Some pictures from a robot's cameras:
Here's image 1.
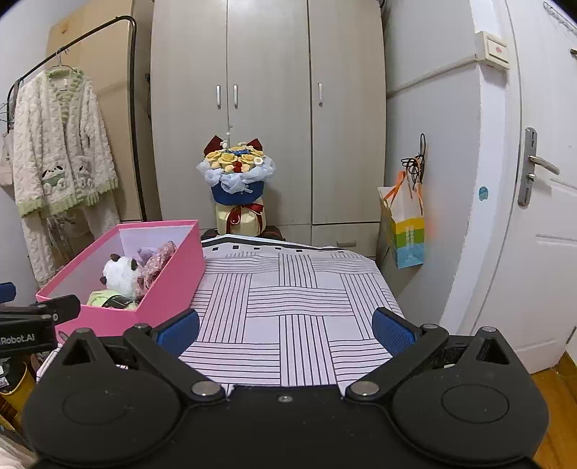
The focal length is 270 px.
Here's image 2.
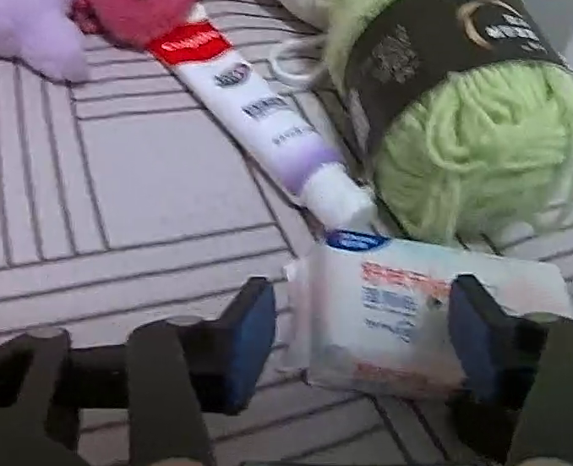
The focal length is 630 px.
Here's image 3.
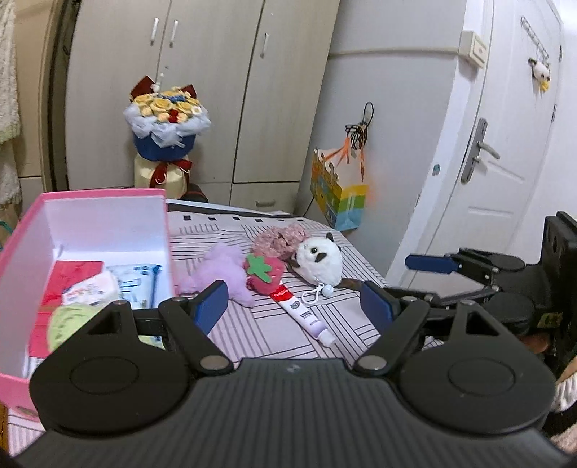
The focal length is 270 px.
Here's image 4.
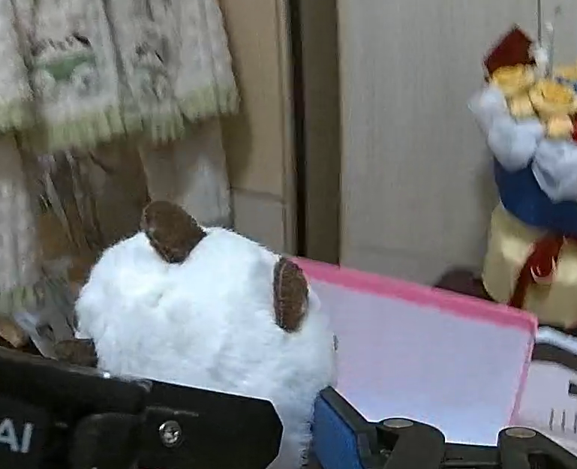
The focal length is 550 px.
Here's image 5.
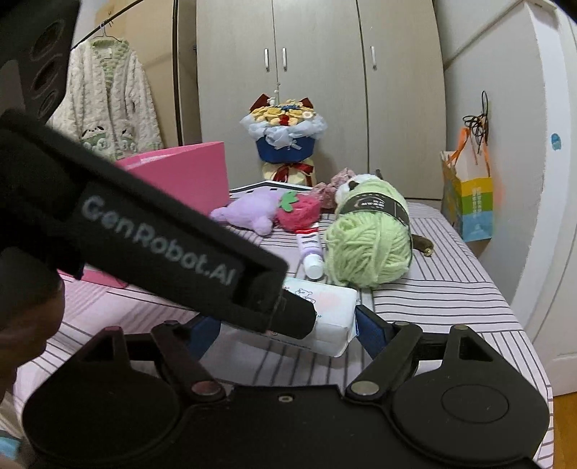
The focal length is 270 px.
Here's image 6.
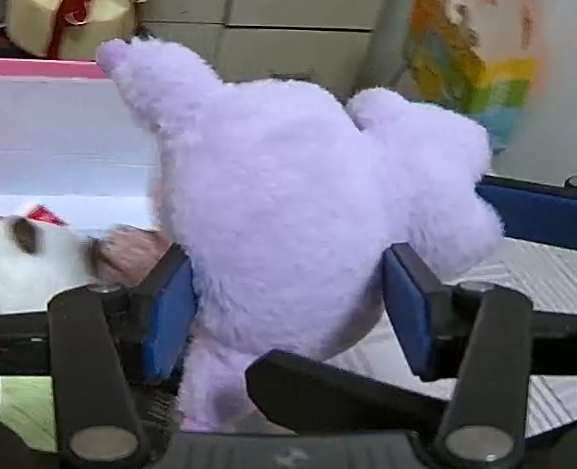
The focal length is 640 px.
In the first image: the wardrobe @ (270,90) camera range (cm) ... 98.8
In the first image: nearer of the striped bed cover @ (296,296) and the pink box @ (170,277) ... pink box
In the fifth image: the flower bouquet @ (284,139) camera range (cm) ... 77.7
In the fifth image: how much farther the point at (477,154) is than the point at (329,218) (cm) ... 22.6
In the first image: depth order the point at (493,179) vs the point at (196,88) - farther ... point at (196,88)
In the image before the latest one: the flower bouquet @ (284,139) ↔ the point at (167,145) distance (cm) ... 78.2
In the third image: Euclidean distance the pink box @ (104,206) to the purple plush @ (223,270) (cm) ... 20.1
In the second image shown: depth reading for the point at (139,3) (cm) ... 23.1
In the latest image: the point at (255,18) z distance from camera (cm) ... 117.5
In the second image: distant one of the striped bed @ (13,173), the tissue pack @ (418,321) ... striped bed
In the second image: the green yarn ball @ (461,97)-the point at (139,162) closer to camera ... green yarn ball @ (461,97)
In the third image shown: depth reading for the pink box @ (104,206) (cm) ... 31.9
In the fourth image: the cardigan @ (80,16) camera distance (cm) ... 86.1
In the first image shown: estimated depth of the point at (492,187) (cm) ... 53.4
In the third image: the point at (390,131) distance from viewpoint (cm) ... 80.1
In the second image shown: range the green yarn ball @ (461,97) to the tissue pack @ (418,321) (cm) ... 6.4
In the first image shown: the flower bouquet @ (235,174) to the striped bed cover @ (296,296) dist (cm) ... 54.5
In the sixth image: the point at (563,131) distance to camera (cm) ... 89.7
